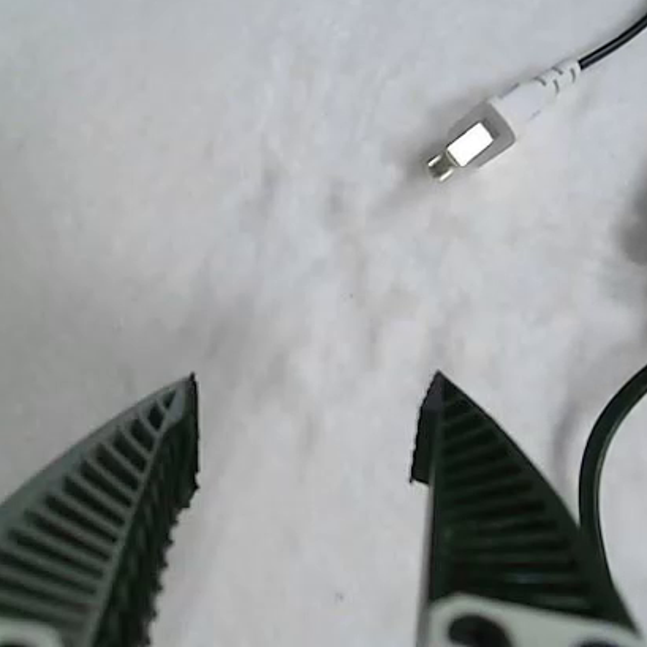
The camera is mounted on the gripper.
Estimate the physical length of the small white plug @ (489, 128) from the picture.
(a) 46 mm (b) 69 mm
a
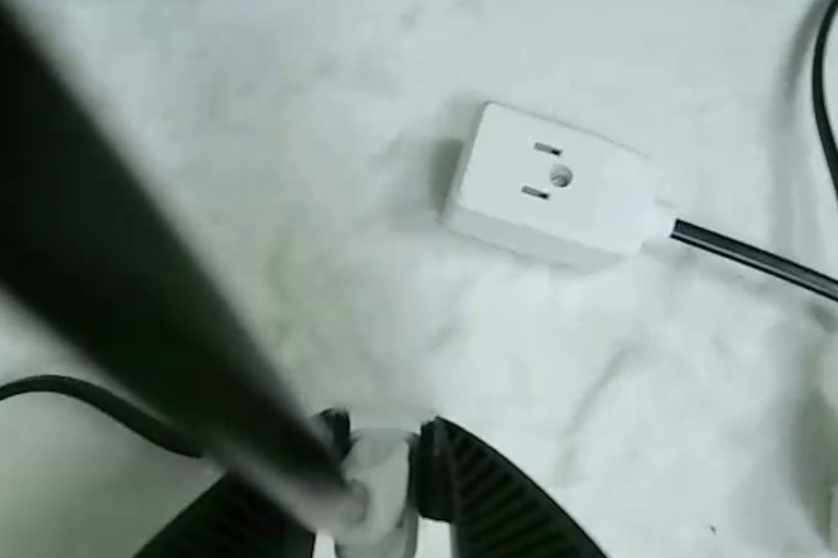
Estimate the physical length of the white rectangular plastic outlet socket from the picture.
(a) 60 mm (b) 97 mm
a
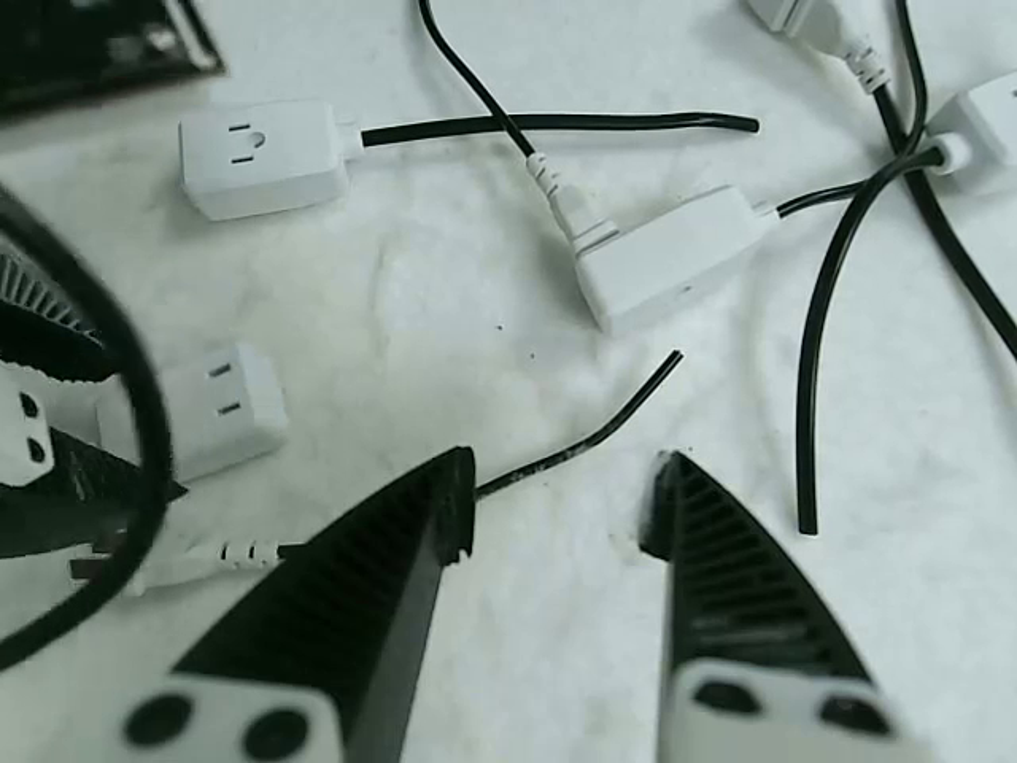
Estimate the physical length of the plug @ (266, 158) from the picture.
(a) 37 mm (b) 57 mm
b
